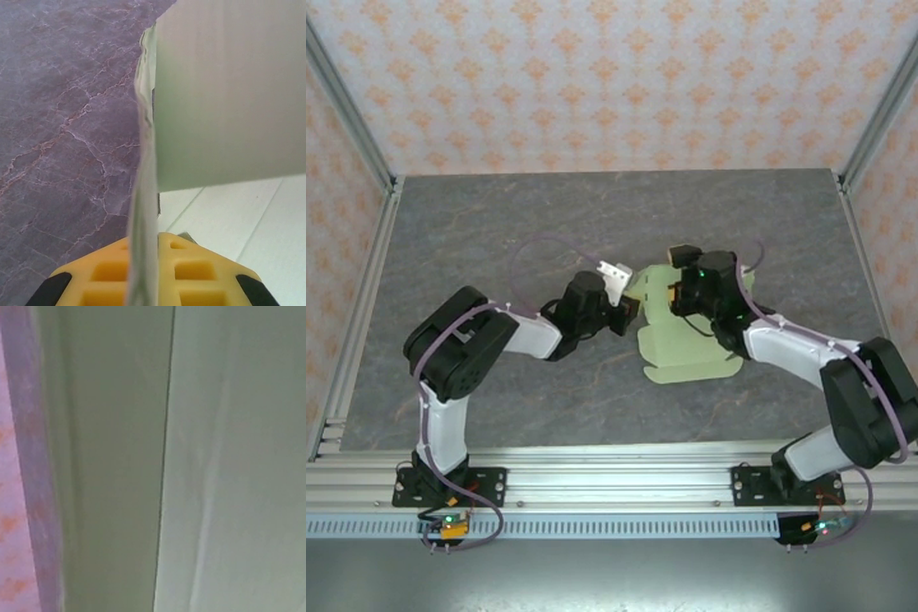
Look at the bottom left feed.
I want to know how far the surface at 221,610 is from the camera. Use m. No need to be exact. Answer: 0.14 metres
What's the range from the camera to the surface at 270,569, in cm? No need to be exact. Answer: 14 centimetres
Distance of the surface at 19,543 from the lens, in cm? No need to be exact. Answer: 68 centimetres
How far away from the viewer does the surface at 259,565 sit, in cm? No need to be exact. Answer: 14 centimetres
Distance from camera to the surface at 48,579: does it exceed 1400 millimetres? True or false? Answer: false
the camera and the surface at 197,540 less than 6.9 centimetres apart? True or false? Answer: false
